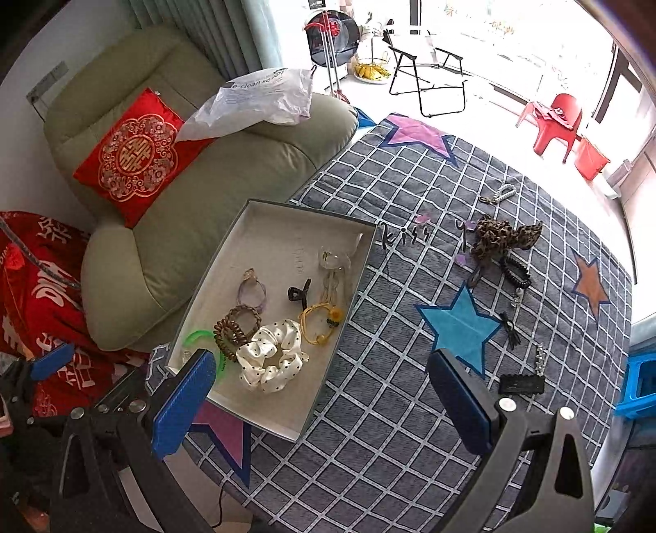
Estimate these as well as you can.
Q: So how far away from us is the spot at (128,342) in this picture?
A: The camera is 48.3cm from the spot at (128,342).
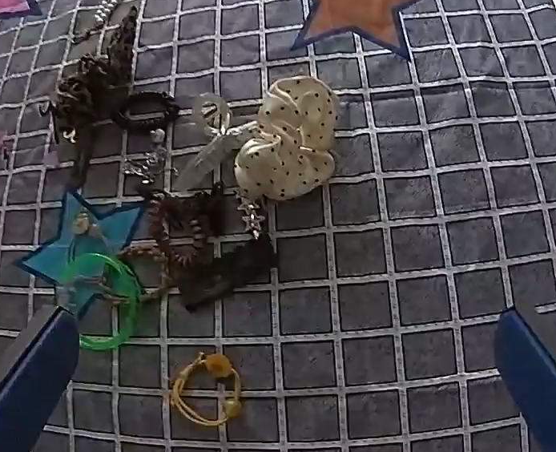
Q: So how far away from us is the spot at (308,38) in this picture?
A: The camera is 39.6cm from the spot at (308,38).
